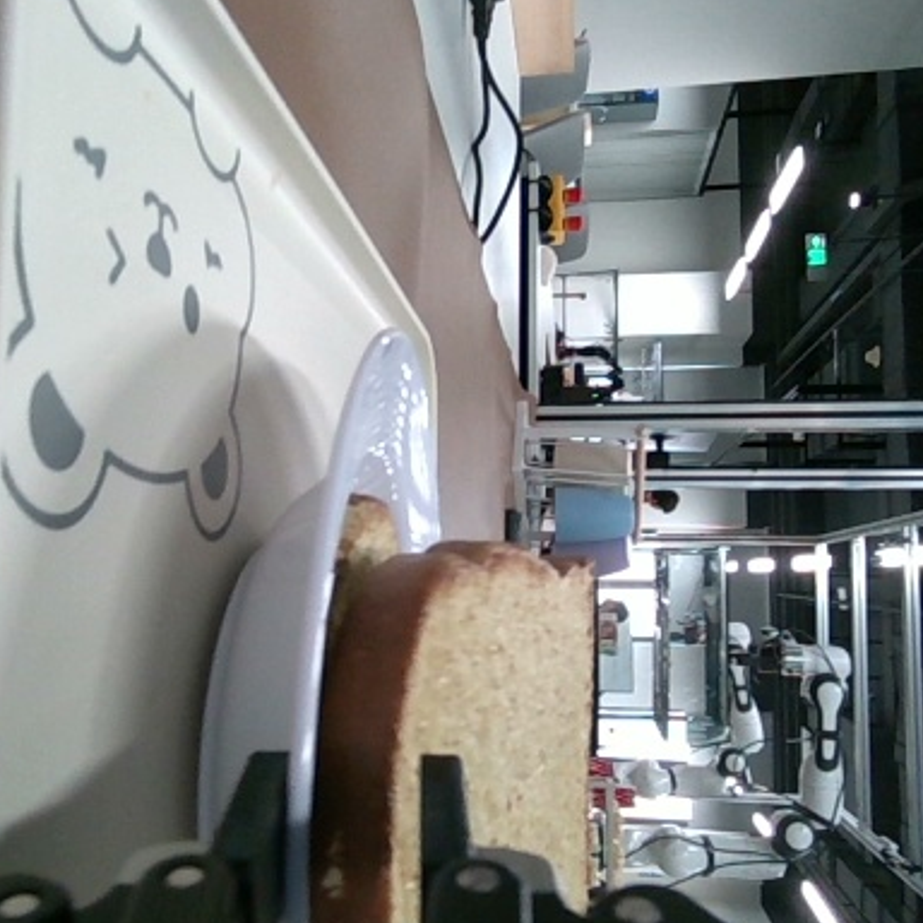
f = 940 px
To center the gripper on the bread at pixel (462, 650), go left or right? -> To reach the bread at pixel (462, 650), the hand has to go right.
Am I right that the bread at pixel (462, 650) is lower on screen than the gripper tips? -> No.
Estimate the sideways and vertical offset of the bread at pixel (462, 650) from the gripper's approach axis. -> In the gripper's frame, pointing the fingers straight at the bread at pixel (462, 650) calls for a shift of 2.1 centimetres right and 2.6 centimetres up.
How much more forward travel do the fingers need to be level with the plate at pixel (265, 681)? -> Along the gripper's pointing direction, the plate at pixel (265, 681) lies ahead of the fingertips by 1.2 centimetres.
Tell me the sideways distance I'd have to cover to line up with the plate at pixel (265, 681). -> Laterally, the plate at pixel (265, 681) lies away from the gripper tips by 1.7 centimetres left.
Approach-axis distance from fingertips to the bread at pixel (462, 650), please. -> The approach-axis offset between the TCP and the bread at pixel (462, 650) is 3.1 centimetres.
